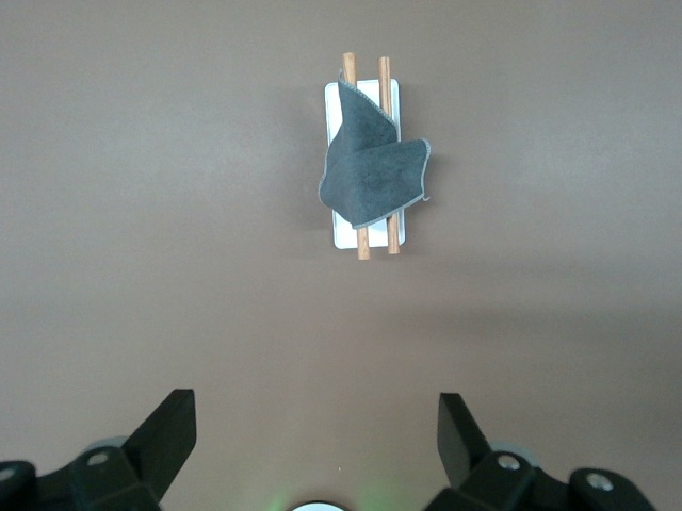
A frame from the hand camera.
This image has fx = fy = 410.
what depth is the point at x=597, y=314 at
roughly 64.1 cm
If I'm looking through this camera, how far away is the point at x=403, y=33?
roughly 58.8 cm
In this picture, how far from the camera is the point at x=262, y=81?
roughly 60.1 cm
